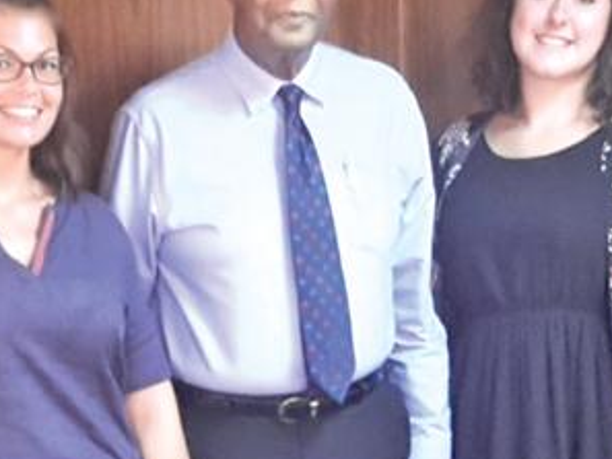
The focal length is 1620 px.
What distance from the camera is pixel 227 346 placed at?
224cm

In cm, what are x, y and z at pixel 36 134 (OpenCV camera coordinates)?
(-34, -12, 203)

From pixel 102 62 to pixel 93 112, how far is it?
0.08 m

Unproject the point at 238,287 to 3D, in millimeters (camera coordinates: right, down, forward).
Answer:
(-94, 80, 2252)

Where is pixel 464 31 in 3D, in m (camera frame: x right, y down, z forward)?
(0.27, -0.34, 2.88)

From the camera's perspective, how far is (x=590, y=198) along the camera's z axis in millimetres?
2377

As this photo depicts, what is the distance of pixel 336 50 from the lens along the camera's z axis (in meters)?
2.41

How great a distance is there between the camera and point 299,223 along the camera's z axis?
226cm

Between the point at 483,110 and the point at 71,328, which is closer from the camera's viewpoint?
the point at 71,328

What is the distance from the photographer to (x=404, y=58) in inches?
113

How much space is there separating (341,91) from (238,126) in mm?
171

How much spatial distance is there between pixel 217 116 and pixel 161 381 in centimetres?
40

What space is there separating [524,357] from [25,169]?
0.78 m

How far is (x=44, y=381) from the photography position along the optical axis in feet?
6.56

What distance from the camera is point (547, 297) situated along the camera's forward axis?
2.38m

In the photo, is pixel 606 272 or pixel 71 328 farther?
pixel 606 272

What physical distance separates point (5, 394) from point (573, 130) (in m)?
0.95

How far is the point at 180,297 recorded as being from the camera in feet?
7.44

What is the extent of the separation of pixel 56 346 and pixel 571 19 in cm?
93

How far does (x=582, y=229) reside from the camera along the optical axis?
237cm
